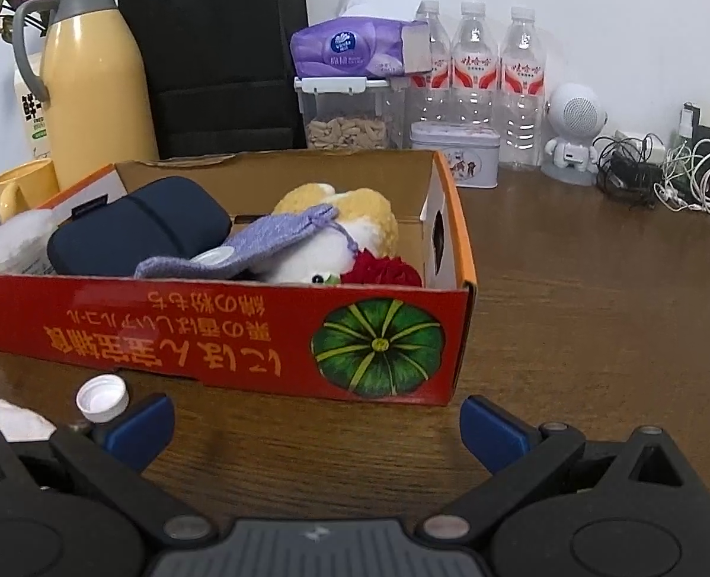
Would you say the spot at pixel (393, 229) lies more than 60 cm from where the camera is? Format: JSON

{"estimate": false}

